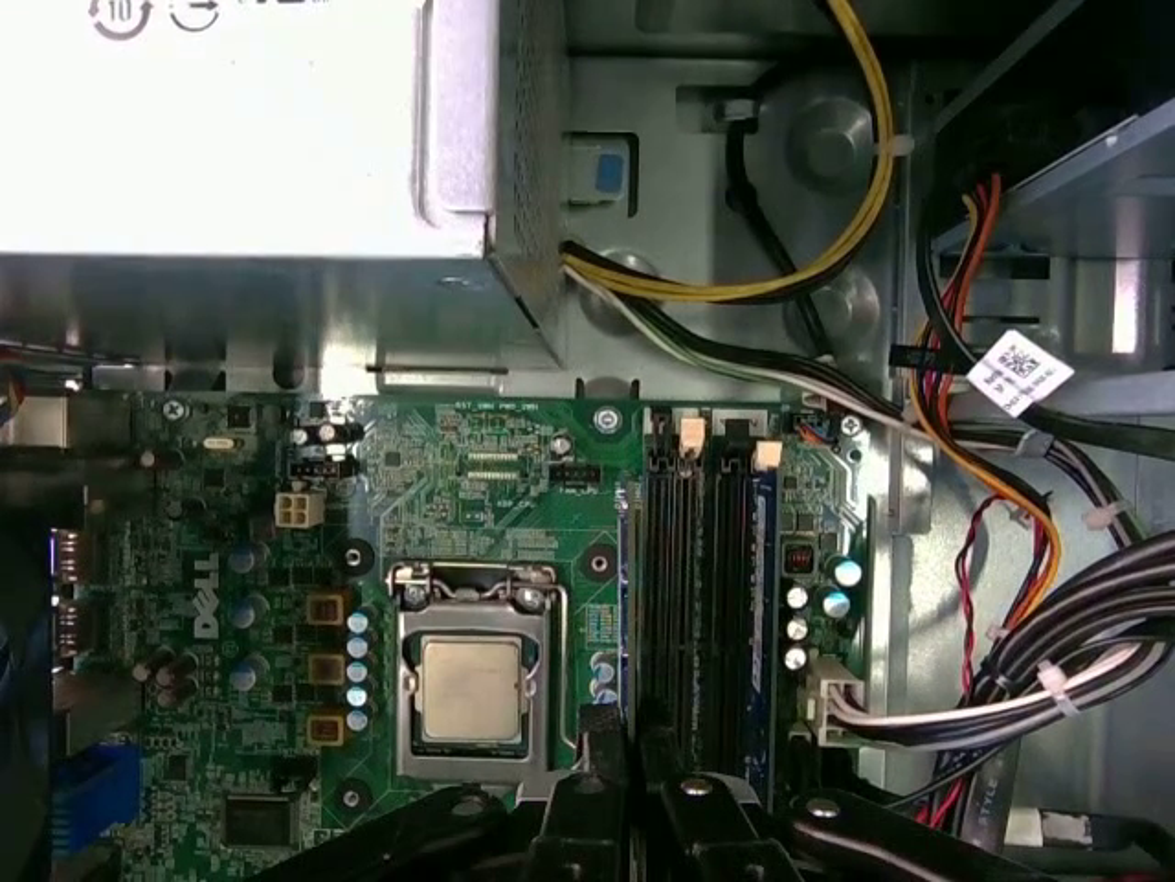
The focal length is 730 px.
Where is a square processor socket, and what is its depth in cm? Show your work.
Location: (470, 675)
Edges: (470, 636), (470, 743)
Apparent size = 743 − 636 = 107 px
True size ≈ 3.2 cm
Distance = focal length × true size ÷ apparent size = 730 × 3.2 ÷ 107 = 21.8 cm
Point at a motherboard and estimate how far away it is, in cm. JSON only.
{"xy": [353, 605], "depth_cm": 22.0}
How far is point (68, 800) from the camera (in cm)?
19.8
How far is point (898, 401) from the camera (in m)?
0.220
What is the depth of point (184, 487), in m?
0.222
